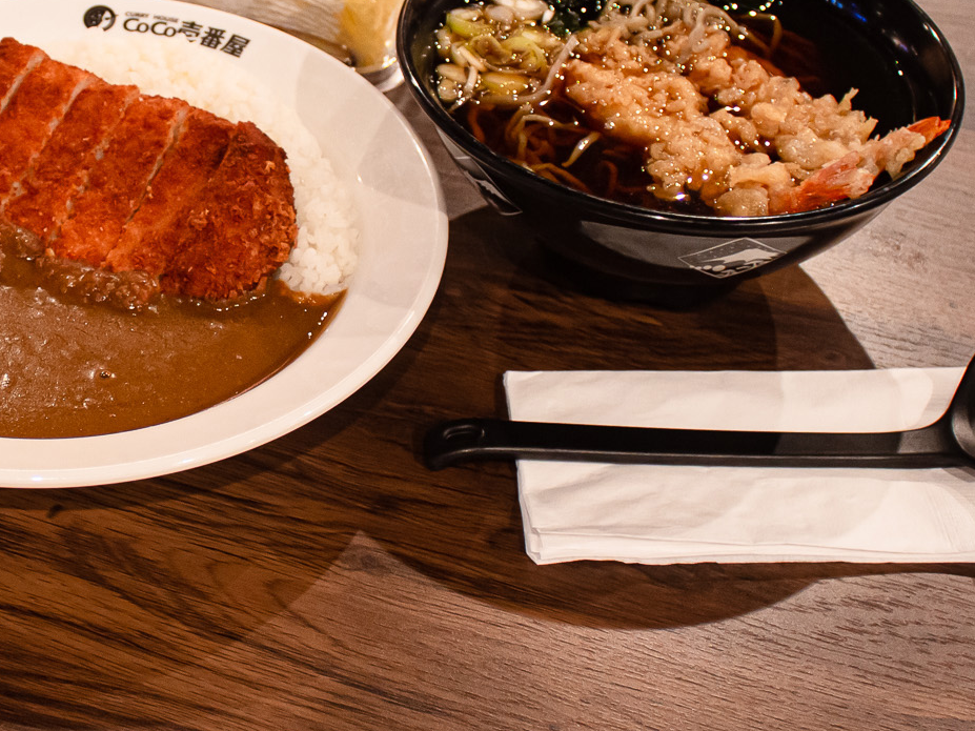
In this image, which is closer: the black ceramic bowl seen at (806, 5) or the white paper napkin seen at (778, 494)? white paper napkin
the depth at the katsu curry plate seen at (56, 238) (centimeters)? 66.1
